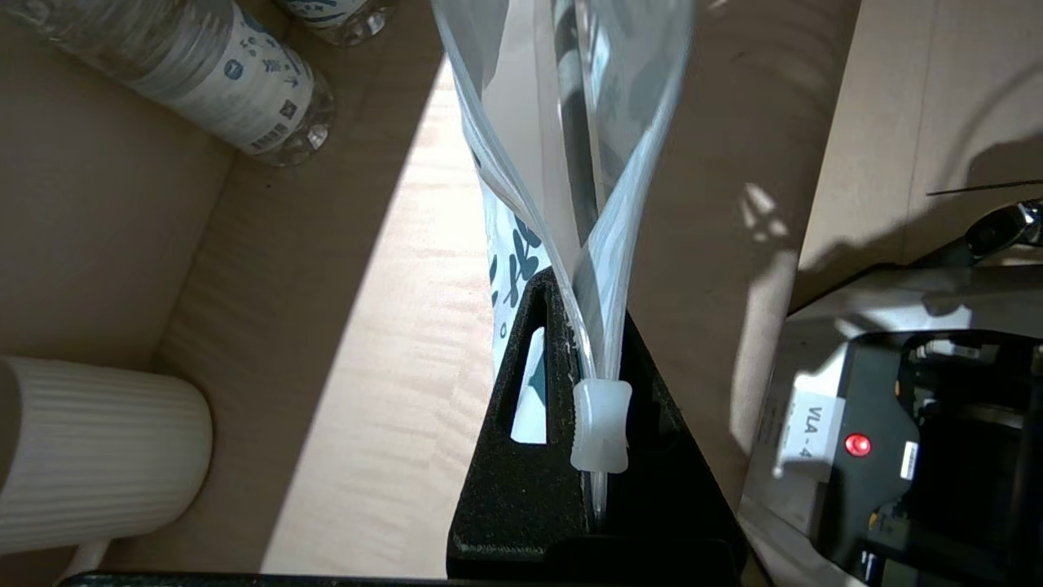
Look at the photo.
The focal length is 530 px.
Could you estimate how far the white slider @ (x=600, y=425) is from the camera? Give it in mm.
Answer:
76 mm
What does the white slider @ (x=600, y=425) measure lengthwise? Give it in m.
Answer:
0.014 m
